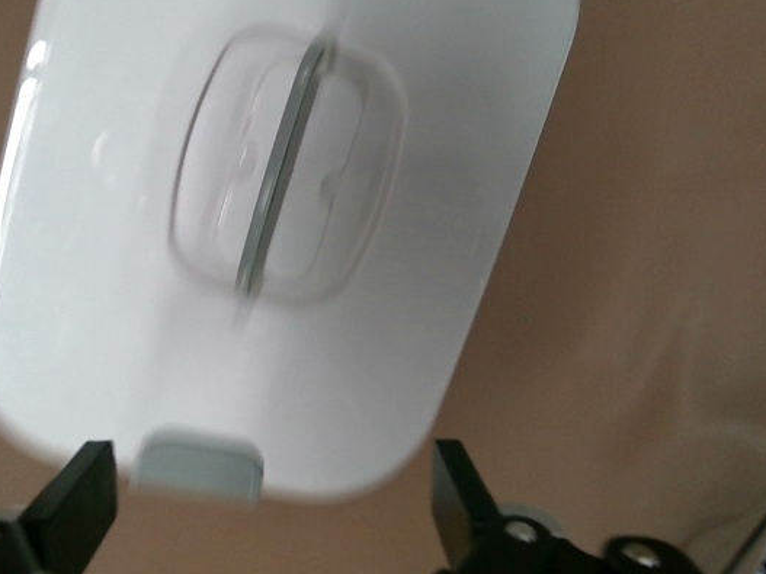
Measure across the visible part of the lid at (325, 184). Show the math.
Real span: about 23.9 cm
Edges: (14, 115), (507, 225)
Span in pixels = sqrt((507 - 14)^2 + (225 - 115)^2) = 505 px
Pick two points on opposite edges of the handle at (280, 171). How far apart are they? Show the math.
Real span: about 12.6 cm
Edges: (242, 294), (323, 38)
Span in pixels = sqrt((323 - 242)^2 + (294 - 38)^2) = 269 px
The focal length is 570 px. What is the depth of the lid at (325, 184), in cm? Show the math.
Depth = focal length * real span / span in pixels = 570 * 23.9 / 505 = 27.0 cm
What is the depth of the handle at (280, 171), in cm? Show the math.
Depth = focal length * real span / span in pixels = 570 * 12.6 / 269 = 26.7 cm
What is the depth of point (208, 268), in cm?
26.7
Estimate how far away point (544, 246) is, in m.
0.46
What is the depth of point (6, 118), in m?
0.36
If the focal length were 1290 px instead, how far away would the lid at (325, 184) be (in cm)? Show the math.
Depth = focal length * real span / span in pixels = 1290 * 23.9 / 505 = 61.1 cm
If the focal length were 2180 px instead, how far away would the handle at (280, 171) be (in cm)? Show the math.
Depth = focal length * real span / span in pixels = 2180 * 12.6 / 269 = 102.1 cm
